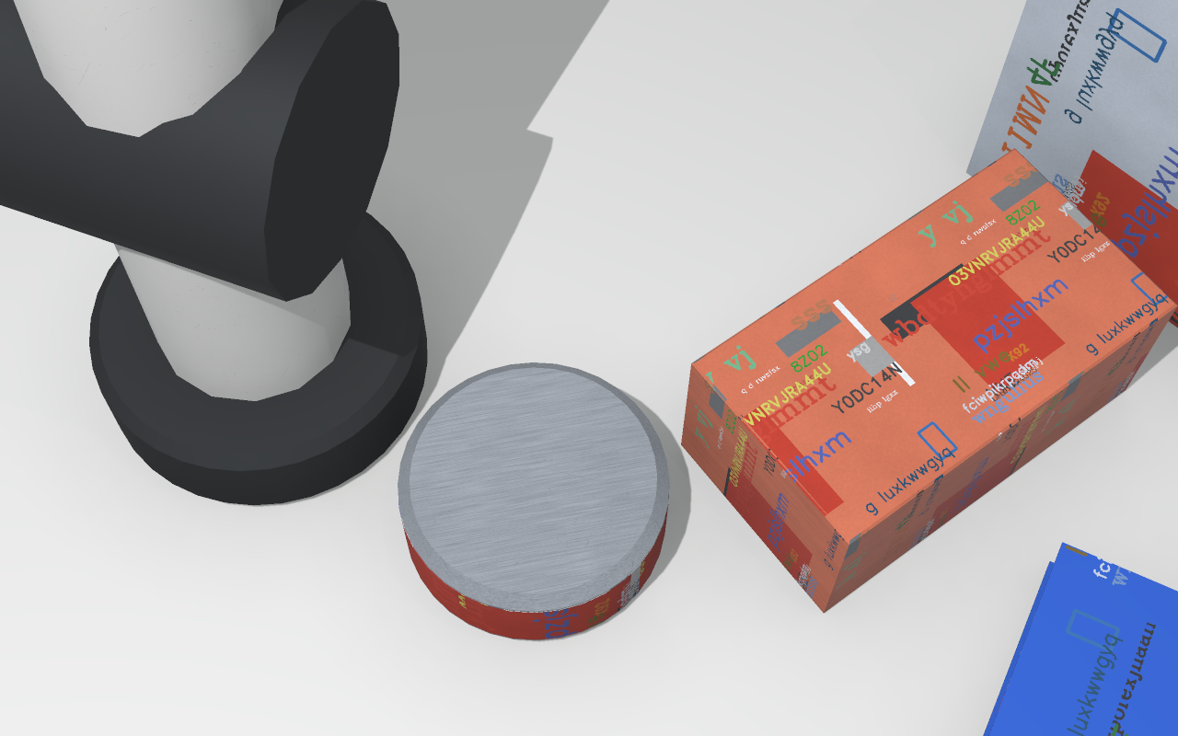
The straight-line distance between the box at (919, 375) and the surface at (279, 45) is 0.221 metres.
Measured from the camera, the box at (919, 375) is 0.525 metres away.
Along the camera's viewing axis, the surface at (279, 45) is 0.420 metres out.
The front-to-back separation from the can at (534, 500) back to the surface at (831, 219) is 0.091 metres.
